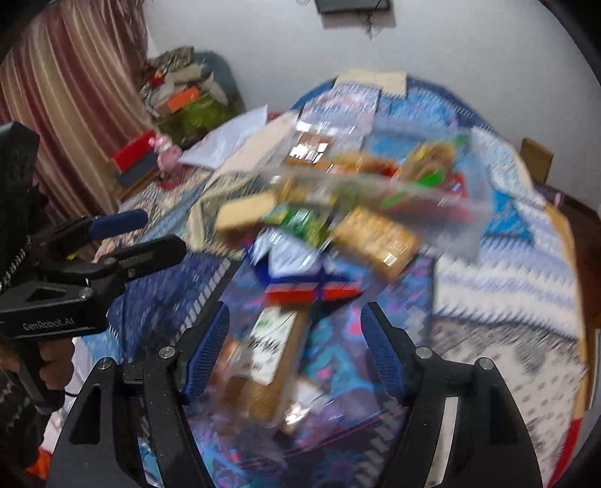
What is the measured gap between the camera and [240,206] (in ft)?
0.886

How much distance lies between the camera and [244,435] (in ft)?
0.424

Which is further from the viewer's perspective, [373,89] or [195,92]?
[195,92]

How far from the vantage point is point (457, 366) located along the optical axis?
0.064 m

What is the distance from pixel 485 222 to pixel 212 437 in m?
0.285

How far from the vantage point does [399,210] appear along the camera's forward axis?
0.656 ft

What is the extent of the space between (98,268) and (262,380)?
0.342ft

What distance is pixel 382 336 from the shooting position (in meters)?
0.087

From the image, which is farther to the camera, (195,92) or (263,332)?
(195,92)

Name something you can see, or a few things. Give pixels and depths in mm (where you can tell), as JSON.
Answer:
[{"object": "cardboard box", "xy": [537, 160]}, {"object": "pale pack", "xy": [271, 349], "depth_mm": 130}]

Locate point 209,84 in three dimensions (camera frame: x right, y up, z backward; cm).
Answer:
(-58.8, 114.2, -123.6)

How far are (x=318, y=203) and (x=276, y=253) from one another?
0.353ft

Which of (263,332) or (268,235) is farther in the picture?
(268,235)

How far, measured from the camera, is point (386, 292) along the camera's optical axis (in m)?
0.190

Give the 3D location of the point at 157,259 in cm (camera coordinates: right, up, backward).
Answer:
(-7.6, -0.6, -11.4)

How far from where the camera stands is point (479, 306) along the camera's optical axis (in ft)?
0.504

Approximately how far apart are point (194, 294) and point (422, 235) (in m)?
0.246

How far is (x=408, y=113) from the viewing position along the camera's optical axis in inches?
15.80
